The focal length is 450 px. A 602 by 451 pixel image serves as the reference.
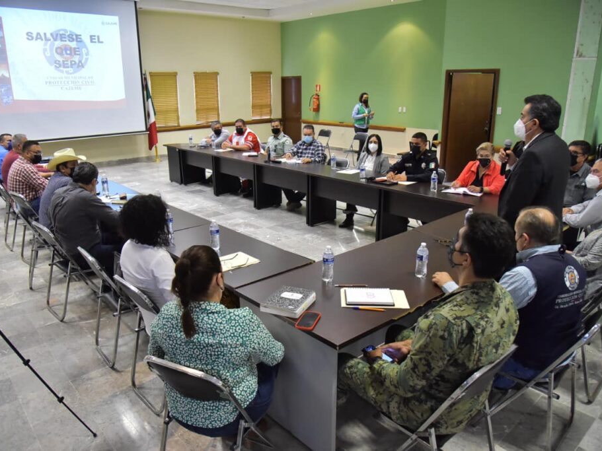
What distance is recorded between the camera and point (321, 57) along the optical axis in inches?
447

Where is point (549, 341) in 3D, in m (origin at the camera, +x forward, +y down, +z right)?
(2.02, 0.52, 1.11)

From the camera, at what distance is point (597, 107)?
6493mm

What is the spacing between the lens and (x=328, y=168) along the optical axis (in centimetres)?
591

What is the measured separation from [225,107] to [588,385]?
1051cm

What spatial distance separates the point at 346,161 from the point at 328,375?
4.27 meters

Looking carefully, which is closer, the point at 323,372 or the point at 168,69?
the point at 323,372

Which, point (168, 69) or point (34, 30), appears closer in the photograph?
point (34, 30)

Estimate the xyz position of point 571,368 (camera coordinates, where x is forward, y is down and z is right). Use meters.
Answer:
(2.38, 0.76, 1.43)

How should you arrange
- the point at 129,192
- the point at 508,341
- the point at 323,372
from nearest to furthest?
the point at 508,341, the point at 323,372, the point at 129,192

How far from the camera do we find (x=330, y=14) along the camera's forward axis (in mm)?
10862

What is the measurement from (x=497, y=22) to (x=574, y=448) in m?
6.72

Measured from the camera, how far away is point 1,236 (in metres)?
5.35

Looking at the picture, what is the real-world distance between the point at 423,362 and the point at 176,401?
0.97 m

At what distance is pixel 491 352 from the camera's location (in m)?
1.56

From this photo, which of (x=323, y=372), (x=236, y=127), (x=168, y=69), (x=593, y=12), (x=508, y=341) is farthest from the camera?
(x=168, y=69)

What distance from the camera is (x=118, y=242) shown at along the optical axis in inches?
141

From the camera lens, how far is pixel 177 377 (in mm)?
1564

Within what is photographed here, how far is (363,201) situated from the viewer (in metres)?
5.12

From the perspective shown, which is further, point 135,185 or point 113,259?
point 135,185

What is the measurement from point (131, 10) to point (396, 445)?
376 inches

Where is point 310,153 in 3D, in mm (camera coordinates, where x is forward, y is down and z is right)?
(6528, -1055, 134)

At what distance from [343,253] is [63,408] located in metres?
1.87
